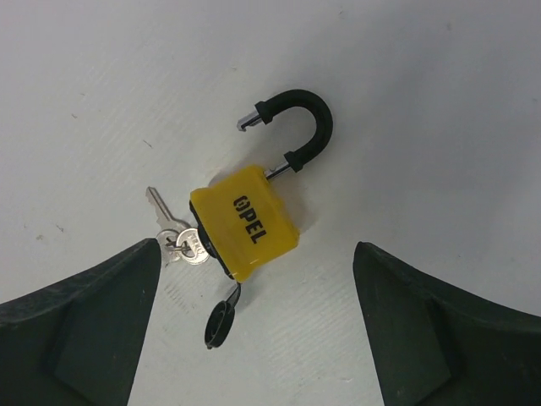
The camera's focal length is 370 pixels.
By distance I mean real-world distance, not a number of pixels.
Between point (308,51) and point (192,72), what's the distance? 6.0 cm
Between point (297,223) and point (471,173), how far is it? 8.7 cm
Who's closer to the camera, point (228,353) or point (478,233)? point (478,233)
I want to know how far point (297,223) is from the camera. 19.5 cm
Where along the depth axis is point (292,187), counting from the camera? 19.1 cm
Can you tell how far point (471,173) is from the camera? 17.5 cm
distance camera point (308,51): 17.6 cm
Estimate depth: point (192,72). 18.8 cm
